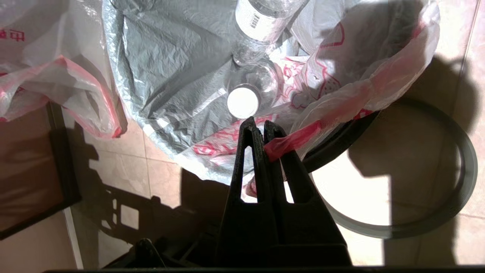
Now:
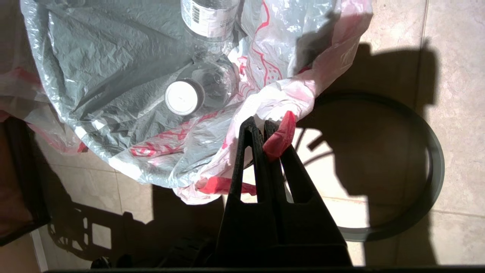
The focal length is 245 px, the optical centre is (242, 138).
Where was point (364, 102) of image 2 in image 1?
[399, 106]
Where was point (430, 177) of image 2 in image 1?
[460, 182]
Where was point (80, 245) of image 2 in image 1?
[108, 223]
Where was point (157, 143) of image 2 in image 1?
[216, 143]
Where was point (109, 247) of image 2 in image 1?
[136, 227]
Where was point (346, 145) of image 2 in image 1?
[380, 146]
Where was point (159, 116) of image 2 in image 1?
[212, 116]
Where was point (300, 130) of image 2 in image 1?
hidden
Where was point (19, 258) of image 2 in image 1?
[55, 231]
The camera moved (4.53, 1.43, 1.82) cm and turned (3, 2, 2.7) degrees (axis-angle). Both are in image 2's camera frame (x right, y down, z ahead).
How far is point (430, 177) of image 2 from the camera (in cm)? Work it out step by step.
In image 1: (460, 182)
Lens distortion: small
Without the rotation = (460, 182) rotated by (-3, -2, -2.7) degrees = (449, 184)
Parallax in x = 449 - 430 = 19 px
Pixels from centre = 449 - 242 = 207 px
Depth = (focal length * move right - pixels from centre * move ahead) / parallax = (245 * 4.53 - 207 * 1.82) / 19 = (1109.85 - 376.74) / 19 = 733.11 / 19 = 38.6 cm
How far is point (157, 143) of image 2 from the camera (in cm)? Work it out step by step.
In image 1: (216, 143)
Lens distortion: small
Without the rotation = (216, 143) rotated by (-3, -2, -2.7) degrees = (208, 157)
Parallax in x = 208 - 157 = 51 px
Pixels from centre = 208 - 242 = -34 px
Depth = (focal length * move right - pixels from centre * move ahead) / parallax = (245 * 4.53 - (-34) * 1.82) / 51 = (1109.85 - (-61.88)) / 51 = 1171.73 / 51 = 23.0 cm
